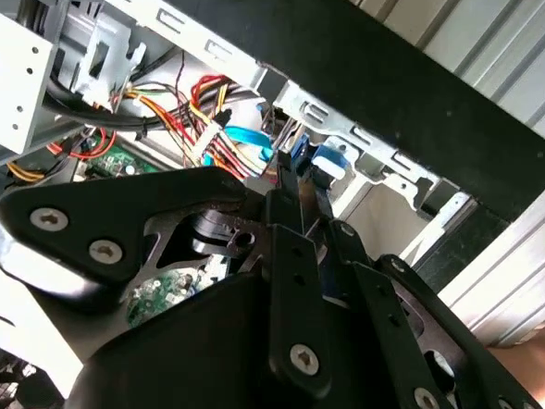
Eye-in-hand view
The surface at column 493, row 265 sits 377 mm from the camera.
The surface at column 214, row 361 sits 64 mm from the camera.
The surface at column 121, row 239 sits 73 mm from the camera.
The surface at column 248, row 314 sits 77 mm from the camera.
The surface at column 130, row 179 sits 89 mm from the camera.
